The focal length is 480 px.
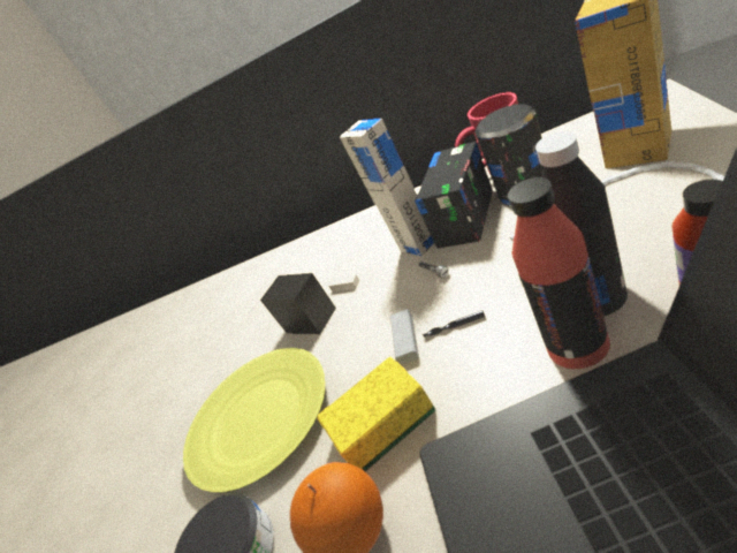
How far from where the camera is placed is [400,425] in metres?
0.43

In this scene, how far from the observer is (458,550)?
0.34 m

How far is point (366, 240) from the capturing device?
750 millimetres

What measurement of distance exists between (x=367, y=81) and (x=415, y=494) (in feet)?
2.09

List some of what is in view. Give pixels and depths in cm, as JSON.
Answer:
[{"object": "can", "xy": [510, 146], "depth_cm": 57.8}, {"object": "box", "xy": [388, 184], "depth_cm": 58.8}, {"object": "bottle", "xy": [556, 278], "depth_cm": 35.6}]

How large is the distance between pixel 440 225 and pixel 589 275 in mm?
269

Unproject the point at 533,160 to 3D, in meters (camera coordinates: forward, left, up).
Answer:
(0.592, -0.203, 0.142)

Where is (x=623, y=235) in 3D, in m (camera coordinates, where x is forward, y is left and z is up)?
(0.510, -0.270, 0.043)

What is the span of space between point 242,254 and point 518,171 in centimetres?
60.0

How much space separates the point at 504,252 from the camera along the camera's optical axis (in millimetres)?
576

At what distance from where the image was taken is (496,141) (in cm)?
57.9

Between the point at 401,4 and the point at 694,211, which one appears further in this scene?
the point at 401,4

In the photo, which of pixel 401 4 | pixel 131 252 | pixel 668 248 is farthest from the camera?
pixel 131 252

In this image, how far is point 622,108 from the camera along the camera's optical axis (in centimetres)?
55.1

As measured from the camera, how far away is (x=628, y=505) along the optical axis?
0.31 m

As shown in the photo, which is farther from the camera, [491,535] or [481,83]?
[481,83]

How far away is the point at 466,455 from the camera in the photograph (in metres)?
0.39

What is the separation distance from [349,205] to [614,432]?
0.66 meters
